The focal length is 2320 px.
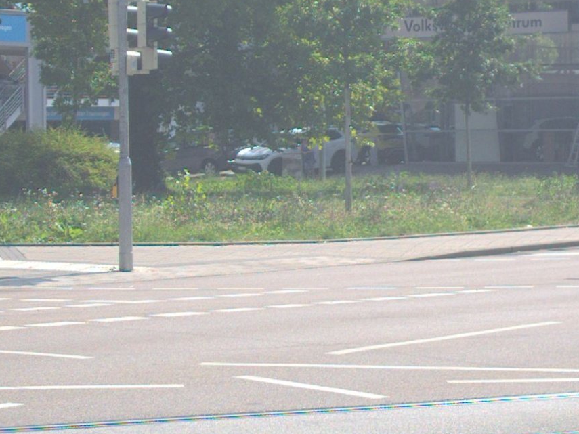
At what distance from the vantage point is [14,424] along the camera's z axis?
12013 mm

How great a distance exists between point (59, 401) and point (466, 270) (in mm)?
13202

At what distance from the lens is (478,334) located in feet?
54.1

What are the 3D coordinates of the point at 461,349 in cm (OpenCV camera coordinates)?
(114, 88, 1548)

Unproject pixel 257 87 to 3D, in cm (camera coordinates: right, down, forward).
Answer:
(-74, -302, 5421)

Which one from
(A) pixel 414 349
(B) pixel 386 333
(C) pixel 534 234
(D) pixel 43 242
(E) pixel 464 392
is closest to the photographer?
(E) pixel 464 392

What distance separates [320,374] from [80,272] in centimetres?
1201

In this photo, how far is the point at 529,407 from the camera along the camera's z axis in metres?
12.7

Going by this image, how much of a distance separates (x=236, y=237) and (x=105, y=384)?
56.9 feet

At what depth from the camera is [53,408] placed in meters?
12.5

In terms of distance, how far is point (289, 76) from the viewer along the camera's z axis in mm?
55433

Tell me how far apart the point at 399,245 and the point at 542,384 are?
16.8 meters

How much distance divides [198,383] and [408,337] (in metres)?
3.02

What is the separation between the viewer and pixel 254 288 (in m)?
23.0

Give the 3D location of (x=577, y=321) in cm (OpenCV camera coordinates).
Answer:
(218, 79, 1764)

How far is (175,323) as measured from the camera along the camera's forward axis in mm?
18155

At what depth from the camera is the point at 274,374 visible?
1412 cm

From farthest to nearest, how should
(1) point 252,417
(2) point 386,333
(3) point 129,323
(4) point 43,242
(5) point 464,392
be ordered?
(4) point 43,242 > (3) point 129,323 > (2) point 386,333 > (5) point 464,392 > (1) point 252,417

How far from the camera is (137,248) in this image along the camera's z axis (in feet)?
95.1

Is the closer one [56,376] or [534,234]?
[56,376]

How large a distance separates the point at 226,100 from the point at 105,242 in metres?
24.2
